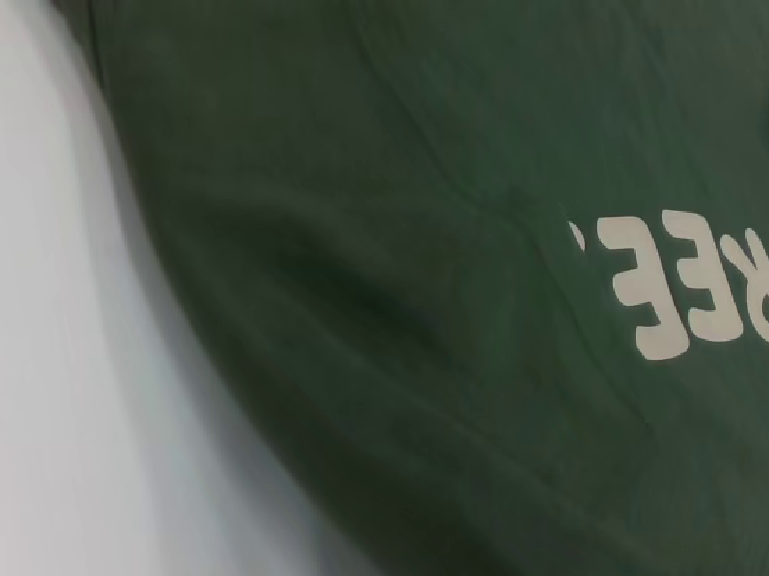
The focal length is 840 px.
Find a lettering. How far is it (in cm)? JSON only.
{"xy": [722, 284], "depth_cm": 33.2}
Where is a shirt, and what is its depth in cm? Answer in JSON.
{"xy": [419, 278], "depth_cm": 22.4}
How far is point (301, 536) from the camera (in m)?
0.191
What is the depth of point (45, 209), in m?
0.177
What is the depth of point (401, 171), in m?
0.234
